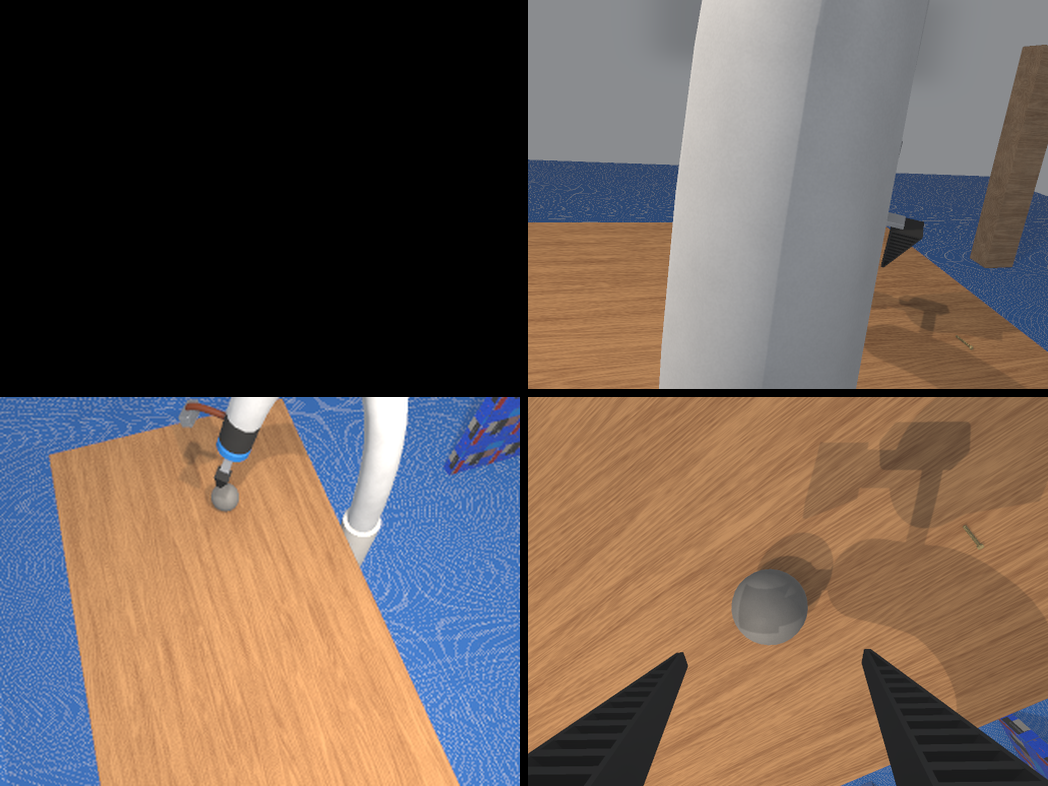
<question>Does the ball at column 769, row 607 or the bolt at column 973, row 537 sit farther from the camera?</question>
<answer>The bolt</answer>
<question>At what distance from the camera does the surface at column 898, row 483 appear?</question>
<answer>Approximately 8.2 inches</answer>
<question>What's the straight distance from the bolt at column 973, row 537 over to the ball at column 769, row 607?</question>
<answer>Approximately 7.7 inches</answer>
<question>What is the true 3D distance from the surface at column 838, row 579 to the surface at column 881, row 486?</question>
<answer>Approximately 3.6 inches</answer>
